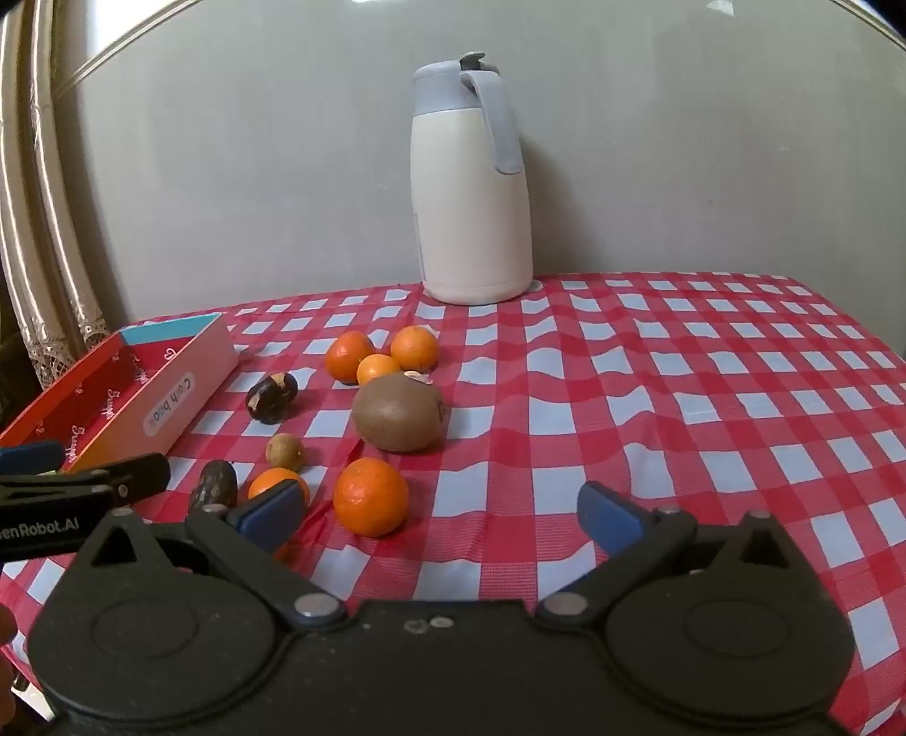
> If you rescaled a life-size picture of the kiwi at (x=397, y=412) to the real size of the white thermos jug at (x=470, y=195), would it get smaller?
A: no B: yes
A: no
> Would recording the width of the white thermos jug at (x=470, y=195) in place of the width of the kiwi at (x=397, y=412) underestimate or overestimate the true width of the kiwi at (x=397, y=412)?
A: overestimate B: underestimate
A: overestimate
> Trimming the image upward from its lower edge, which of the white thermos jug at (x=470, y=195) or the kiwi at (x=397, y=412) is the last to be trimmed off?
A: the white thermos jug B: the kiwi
A: the white thermos jug
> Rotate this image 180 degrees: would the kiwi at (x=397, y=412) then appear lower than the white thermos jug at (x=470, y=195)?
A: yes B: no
B: no
